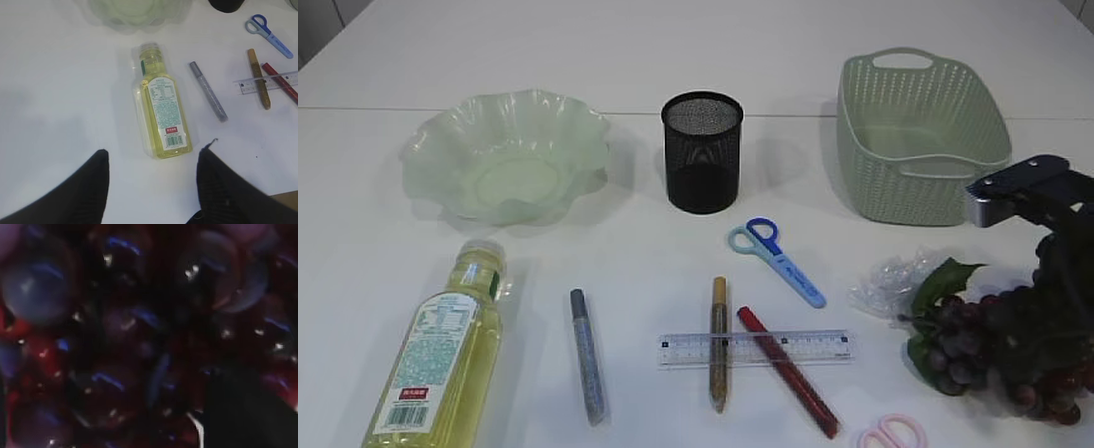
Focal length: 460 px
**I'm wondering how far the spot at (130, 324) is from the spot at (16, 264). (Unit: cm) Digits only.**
2.8

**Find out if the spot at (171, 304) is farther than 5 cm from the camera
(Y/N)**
Y.

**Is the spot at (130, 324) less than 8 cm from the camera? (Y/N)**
N.

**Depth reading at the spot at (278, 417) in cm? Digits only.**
9.2

